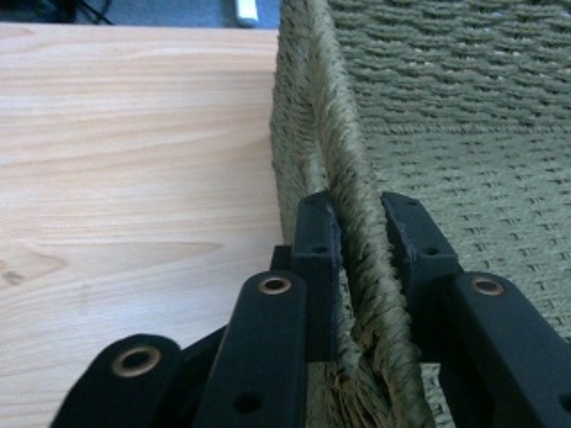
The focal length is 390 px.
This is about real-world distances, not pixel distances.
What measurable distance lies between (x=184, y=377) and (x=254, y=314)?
0.014m

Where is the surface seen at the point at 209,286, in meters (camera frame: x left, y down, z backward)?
(0.036, 0.034, -0.189)

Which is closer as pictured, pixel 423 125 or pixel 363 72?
pixel 363 72

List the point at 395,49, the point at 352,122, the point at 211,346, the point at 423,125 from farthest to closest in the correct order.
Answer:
1. the point at 423,125
2. the point at 395,49
3. the point at 352,122
4. the point at 211,346

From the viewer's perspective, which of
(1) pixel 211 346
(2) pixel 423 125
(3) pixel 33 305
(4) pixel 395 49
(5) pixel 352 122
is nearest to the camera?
(1) pixel 211 346

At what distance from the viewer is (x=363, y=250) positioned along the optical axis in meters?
0.083

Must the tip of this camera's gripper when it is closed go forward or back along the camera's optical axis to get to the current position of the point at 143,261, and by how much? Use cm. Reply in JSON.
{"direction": "forward", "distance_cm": 8.2}

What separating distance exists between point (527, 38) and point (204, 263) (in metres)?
0.217

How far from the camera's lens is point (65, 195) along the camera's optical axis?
0.700 ft

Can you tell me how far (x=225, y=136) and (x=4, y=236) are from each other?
12.3 centimetres

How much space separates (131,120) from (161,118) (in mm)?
18

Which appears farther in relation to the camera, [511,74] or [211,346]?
[511,74]

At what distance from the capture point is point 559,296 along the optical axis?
0.188 metres

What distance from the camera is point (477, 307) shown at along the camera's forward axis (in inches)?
2.48

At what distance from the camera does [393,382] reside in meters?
0.066

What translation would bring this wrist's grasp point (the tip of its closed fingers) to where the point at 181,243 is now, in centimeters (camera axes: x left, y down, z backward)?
(7.2, 0.7, -8.8)

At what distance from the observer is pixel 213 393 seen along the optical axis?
0.051 m

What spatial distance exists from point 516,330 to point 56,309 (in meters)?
0.185

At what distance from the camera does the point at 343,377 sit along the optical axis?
82mm

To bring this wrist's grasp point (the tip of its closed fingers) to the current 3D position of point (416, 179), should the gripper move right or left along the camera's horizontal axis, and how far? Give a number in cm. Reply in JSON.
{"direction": "right", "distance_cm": 5.8}

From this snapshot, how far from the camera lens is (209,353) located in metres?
0.069

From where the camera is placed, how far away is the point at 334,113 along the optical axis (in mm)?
101

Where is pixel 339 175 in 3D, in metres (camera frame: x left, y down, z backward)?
(-0.014, -0.010, -0.097)

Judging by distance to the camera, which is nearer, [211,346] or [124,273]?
[211,346]

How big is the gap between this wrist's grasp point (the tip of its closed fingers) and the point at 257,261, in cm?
9.3

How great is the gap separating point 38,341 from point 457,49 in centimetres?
25.0

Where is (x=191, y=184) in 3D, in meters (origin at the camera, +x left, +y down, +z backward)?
(0.052, -0.016, -0.222)
